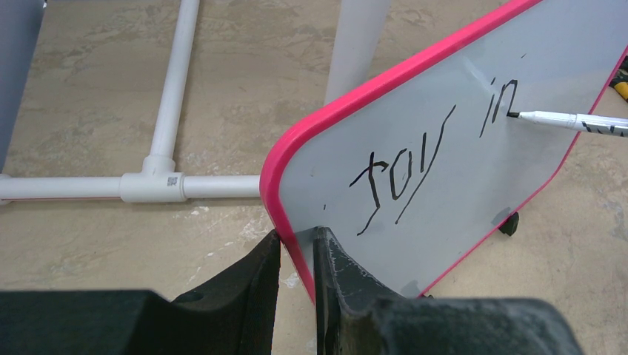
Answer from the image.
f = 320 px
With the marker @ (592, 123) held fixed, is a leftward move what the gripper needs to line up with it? no
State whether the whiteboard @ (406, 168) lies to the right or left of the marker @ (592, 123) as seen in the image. left
